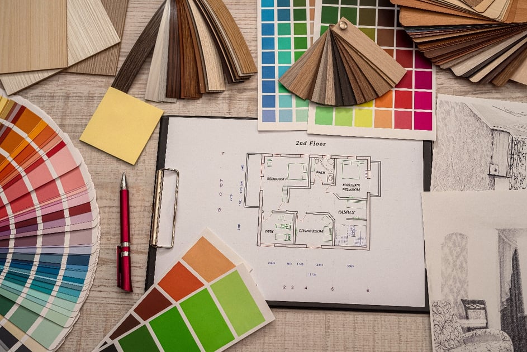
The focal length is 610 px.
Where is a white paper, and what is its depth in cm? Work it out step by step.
Pixel: (314, 209)
Edge pixels: (165, 162), (422, 251)
Size in pixels = √((422 - 165)² + (251 - 162)²) = 272 px
True size ≈ 31.4 cm
Distance = focal length · true size / size in pixels = 610 · 31.4 / 272 = 70.4 cm
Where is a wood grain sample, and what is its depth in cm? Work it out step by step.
Pixel: (343, 69)
Edge pixels: (278, 80), (403, 67)
Size in pixels = √((403 - 278)² + (80 - 67)²) = 126 px
True size ≈ 14.7 cm
Distance = focal length · true size / size in pixels = 610 · 14.7 / 126 = 71.2 cm
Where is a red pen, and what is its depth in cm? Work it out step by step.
Pixel: (124, 242)
Edge pixels: (123, 172), (124, 290)
Size in pixels = √((124 - 123)² + (290 - 172)²) = 118 px
True size ≈ 13.4 cm
Distance = focal length · true size / size in pixels = 610 · 13.4 / 118 = 69.3 cm
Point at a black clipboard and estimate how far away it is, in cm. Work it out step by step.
Pixel: (279, 303)
Edge pixels: (153, 203), (426, 279)
Size in pixels = √((426 - 153)² + (279 - 203)²) = 283 px
True size ≈ 32.5 cm
Distance = focal length · true size / size in pixels = 610 · 32.5 / 283 = 70.1 cm
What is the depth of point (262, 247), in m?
0.70
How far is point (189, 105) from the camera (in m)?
0.74
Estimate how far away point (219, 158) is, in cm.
72.1
